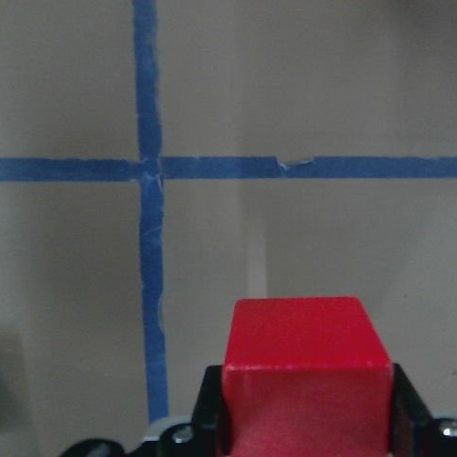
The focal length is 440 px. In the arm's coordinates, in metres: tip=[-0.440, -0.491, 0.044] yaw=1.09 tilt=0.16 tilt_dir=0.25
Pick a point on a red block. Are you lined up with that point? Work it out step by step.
Red block: pixel (307, 375)
Where the gripper would land: (301, 388)
Gap right in the image ≈ -0.001 m
Gap up in the image ≈ 0.017 m
Image right, in the arm's axes = (cos(yaw), sin(yaw)) = (cos(1.09), sin(1.09)) = (0.462, 0.887)
Image up, in the arm's axes = (-sin(yaw), cos(yaw)) = (-0.887, 0.462)
Move = gap right × image right + gap up × image up = -0.001 × (0.462, 0.887) + 0.017 × (-0.887, 0.462) = (-0.016, 0.007) m
Target = tip + move = (-0.440, -0.491) + (-0.016, 0.007) = (-0.456, -0.484) m
Distance to move = √((-0.016)² + 0.007²) = 0.017 m
Lined up (within 0.02 m)? 0.017 < 0.02, so yes
